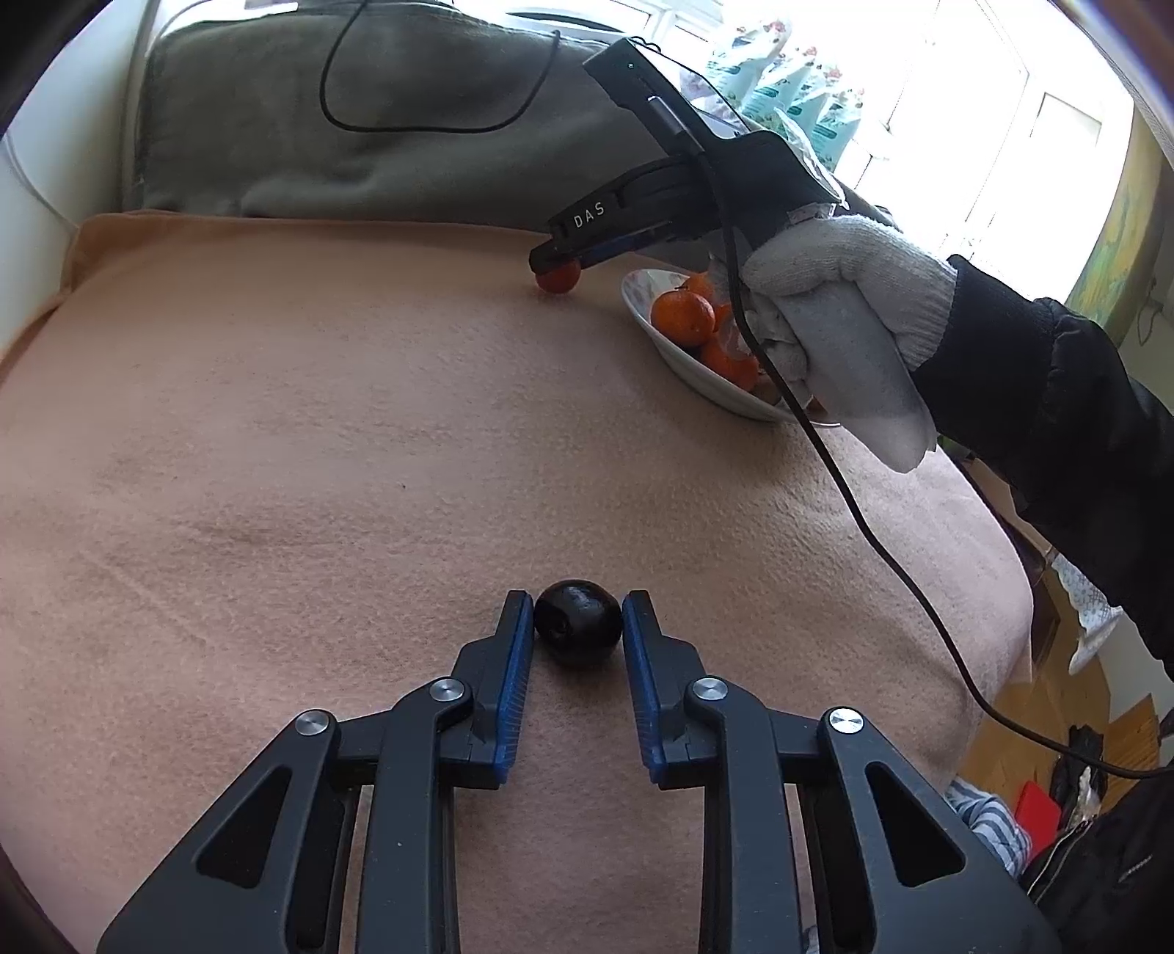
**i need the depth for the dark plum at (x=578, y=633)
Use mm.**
Depth: 116 millimeters.

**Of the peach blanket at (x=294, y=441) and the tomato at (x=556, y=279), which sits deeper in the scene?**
The tomato, by depth.

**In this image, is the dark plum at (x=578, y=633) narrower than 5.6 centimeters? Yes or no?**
Yes

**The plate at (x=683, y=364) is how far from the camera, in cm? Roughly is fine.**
The camera is 23 centimeters from the plate at (x=683, y=364).

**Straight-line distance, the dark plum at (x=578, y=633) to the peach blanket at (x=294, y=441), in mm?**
They're about 124 millimeters apart.

